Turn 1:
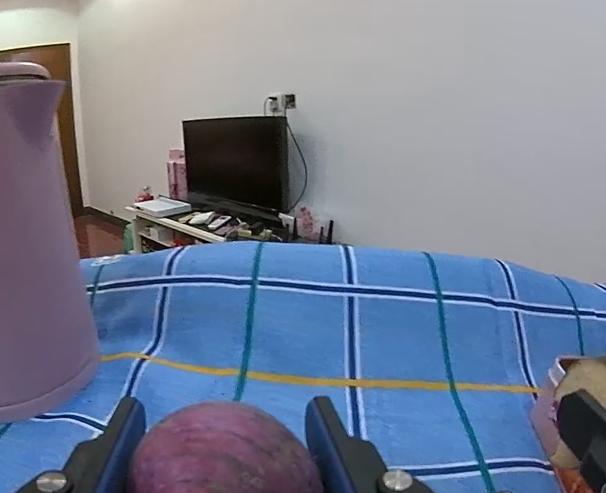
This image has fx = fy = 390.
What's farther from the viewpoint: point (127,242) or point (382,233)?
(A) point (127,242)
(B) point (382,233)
A
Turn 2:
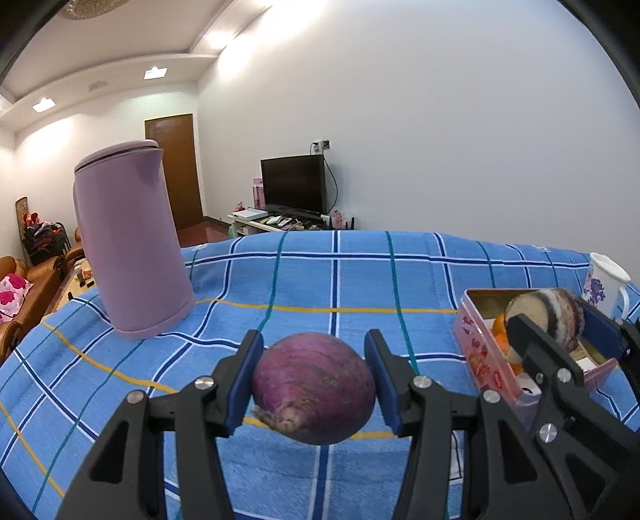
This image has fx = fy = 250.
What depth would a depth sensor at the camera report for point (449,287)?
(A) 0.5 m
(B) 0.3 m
B
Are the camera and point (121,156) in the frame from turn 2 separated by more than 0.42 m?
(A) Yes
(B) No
B
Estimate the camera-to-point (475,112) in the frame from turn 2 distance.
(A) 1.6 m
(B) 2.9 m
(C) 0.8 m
C
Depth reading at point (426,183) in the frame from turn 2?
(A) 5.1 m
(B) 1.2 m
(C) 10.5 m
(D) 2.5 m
B
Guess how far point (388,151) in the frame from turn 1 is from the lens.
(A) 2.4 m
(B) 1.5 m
B
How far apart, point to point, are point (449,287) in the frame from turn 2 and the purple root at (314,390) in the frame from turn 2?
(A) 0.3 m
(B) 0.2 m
A
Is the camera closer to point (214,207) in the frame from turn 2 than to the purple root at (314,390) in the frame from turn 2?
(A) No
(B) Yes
A
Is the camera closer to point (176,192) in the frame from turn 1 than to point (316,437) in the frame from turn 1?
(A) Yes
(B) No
B
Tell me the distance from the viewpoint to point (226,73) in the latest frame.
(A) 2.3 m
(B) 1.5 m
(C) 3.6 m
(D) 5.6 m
A
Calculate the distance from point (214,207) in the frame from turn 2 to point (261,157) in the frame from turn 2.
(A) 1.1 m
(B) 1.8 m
B
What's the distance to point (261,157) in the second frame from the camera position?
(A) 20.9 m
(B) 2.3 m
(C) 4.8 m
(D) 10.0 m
B
